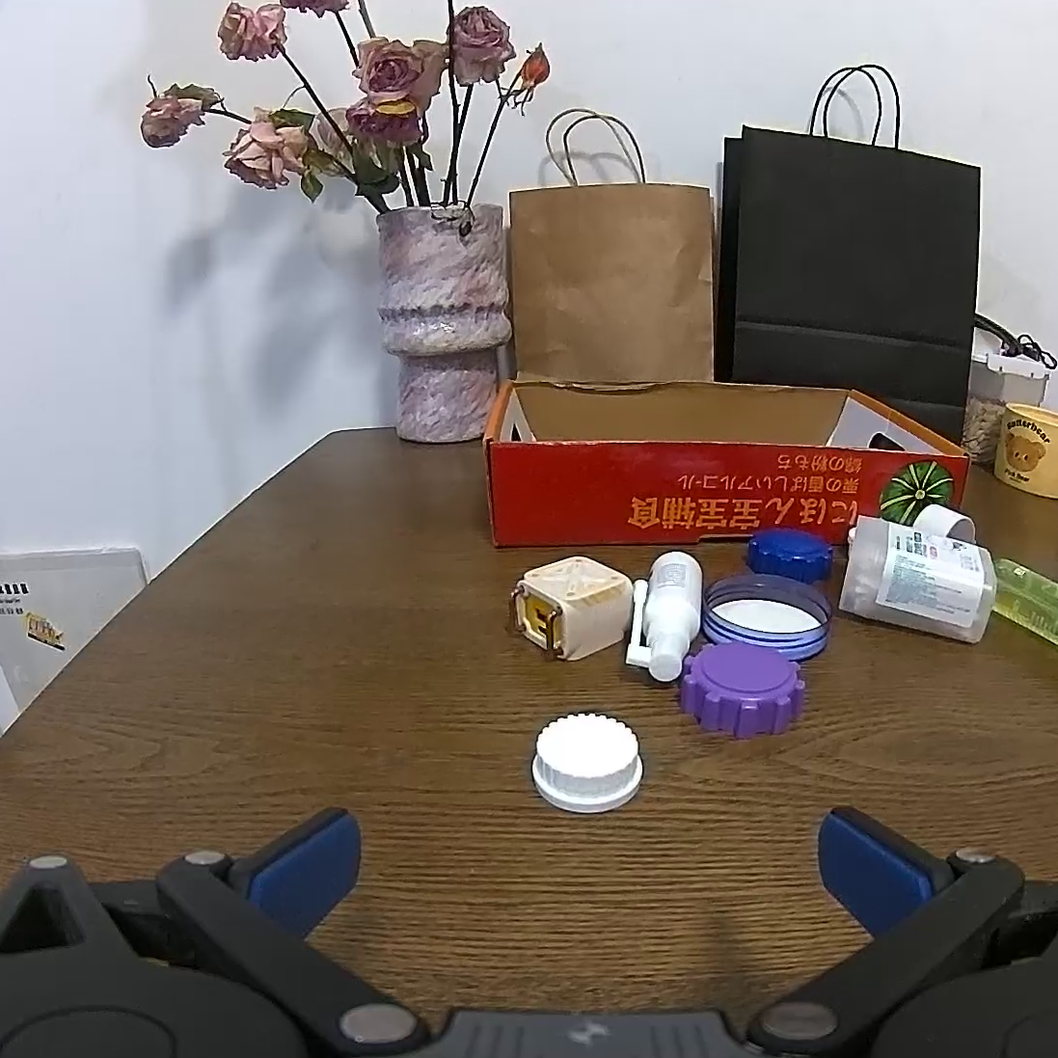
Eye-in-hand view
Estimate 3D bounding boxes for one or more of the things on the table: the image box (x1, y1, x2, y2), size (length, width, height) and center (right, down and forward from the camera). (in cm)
- white bottle cap: [532, 714, 642, 813], [3.8, 3.3, 1.7], [2.2, 8.8, 25.6] cm

